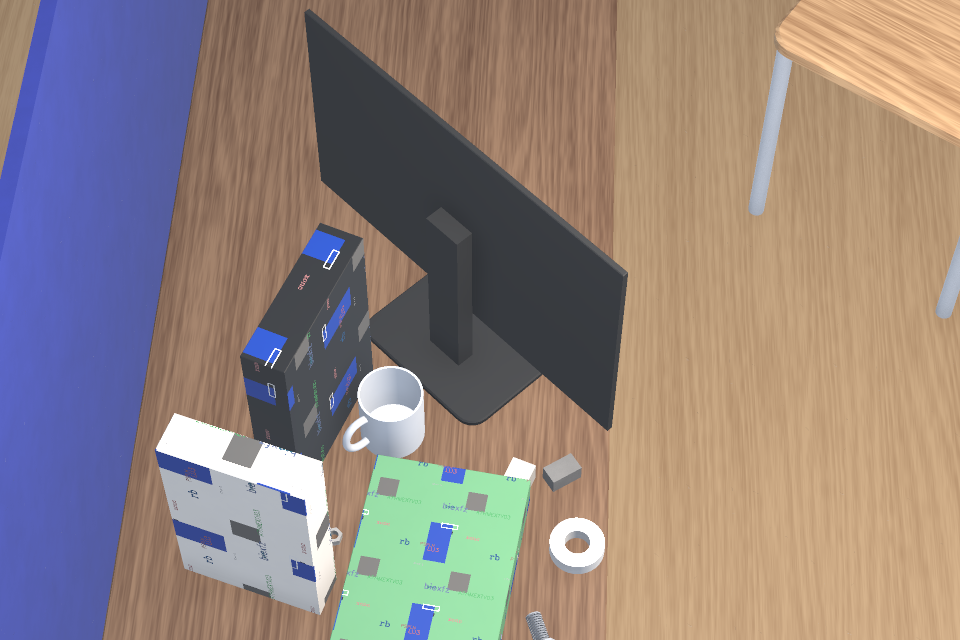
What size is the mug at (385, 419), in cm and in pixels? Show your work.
Actual size ≈ 11.3 cm
Edges: (381, 454), (392, 366)
Size in pixels = √((392 − 381)² + (454 − 366)²) = 89 px
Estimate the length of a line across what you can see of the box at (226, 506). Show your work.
Actual size ≈ 20.8 cm
Edges: (164, 486), (331, 541)
Size in pixels = √((331 − 164)² + (541 − 486)²) = 176 px
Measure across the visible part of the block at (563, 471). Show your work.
Actual size ≈ 4.8 cm
Edges: (546, 481), (578, 463)
Size in pixels = √((578 − 546)² + (481 − 463)²) = 37 px
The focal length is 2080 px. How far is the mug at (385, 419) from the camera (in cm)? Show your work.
Distance = focal length × actual size / size in pixels = 2080 × 11.3 / 89 = 264.1 cm
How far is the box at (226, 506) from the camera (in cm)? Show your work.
Distance = focal length × actual size / size in pixels = 2080 × 20.8 / 176 = 245.8 cm
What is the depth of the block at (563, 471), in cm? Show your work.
Distance = focal length × actual size / size in pixels = 2080 × 4.8 / 37 = 269.8 cm
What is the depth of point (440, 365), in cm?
273.5
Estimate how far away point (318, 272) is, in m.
2.465
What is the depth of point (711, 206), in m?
3.734
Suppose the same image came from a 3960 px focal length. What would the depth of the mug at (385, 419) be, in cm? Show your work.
Distance = focal length × actual size / size in pixels = 3960 × 11.3 / 89 = 502.8 cm
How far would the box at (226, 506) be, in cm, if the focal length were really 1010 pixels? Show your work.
Distance = focal length × actual size / size in pixels = 1010 × 20.8 / 176 = 119.4 cm
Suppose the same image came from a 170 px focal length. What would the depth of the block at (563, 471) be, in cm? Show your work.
Distance = focal length × actual size / size in pixels = 170 × 4.8 / 37 = 22.1 cm
